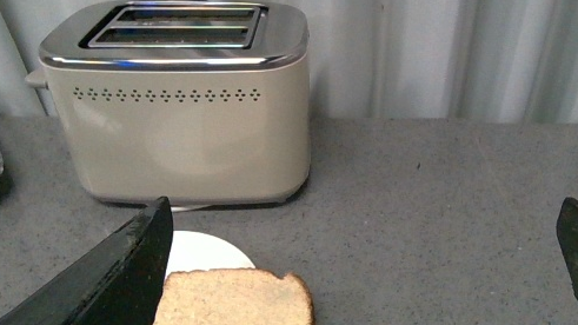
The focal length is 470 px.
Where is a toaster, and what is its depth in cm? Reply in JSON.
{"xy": [181, 95], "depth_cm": 42.0}
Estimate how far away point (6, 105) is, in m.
0.653
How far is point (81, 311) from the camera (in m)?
0.067
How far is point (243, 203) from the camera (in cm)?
49.5
